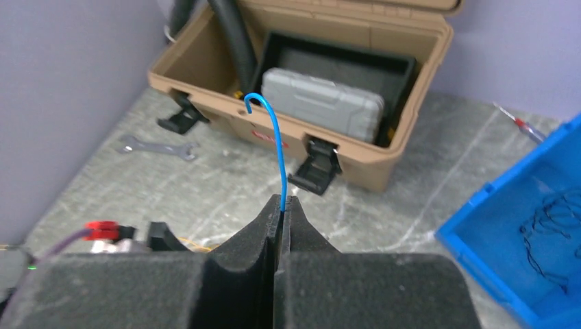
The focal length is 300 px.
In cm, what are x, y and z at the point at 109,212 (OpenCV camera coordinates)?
(-39.2, 10.4, 62.0)

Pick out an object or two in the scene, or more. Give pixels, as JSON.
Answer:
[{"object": "single blue wire", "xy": [279, 145]}]

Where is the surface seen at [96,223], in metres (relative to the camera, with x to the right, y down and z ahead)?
(-0.165, 0.049, 0.243)

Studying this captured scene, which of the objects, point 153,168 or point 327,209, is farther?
point 153,168

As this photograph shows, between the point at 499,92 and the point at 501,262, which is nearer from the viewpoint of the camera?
the point at 501,262

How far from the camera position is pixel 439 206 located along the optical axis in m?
0.47

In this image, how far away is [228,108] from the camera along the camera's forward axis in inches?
17.24

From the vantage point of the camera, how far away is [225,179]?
0.59m

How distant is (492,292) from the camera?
1.243ft

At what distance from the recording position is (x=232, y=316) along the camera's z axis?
0.05 metres

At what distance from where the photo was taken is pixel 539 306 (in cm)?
37.1

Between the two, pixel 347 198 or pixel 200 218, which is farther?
pixel 200 218

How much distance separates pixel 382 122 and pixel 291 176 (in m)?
0.18

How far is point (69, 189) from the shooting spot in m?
0.68

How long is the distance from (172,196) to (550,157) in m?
0.66

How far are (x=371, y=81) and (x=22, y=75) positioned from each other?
2.189 ft

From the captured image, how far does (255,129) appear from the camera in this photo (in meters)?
0.51
